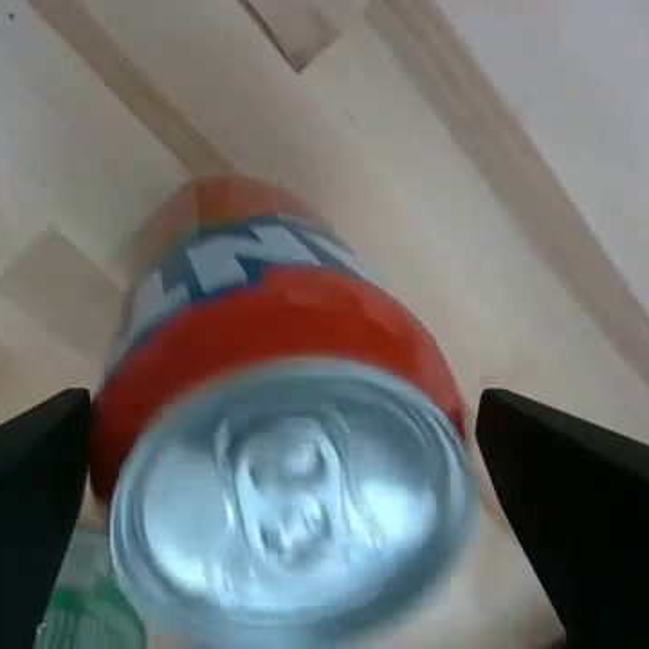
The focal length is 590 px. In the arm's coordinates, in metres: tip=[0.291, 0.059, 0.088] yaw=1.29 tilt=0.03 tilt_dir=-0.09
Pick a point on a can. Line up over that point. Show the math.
Can: pixel (282, 480)
Going straight down, the gripper lands at: (302, 418)
Offset right in the image ≈ -0.005 m
Offset up in the image ≈ 0.007 m (as if seen from straight overhead; perspective puts the point's pixel below the landing spot)
Image right, in the arm's axes = (cos(yaw), sin(yaw)) = (cos(1.29), sin(1.29)) = (0.277, 0.961)
Image up, in the arm's axes = (-sin(yaw), cos(yaw)) = (-0.961, 0.277)
Move = offset right · image right + offset up · image up = -0.005 · (0.277, 0.961) + 0.007 · (-0.961, 0.277) = (-0.008, -0.003) m
Goal = tip + move = (0.291, 0.059) + (-0.008, -0.003) = (0.283, 0.056) m
Length of the move = √((-0.008)² + (-0.003)²) = 0.009 m
Lined up to begin with (within 0.02 m)? 0.009 < 0.02, so yes
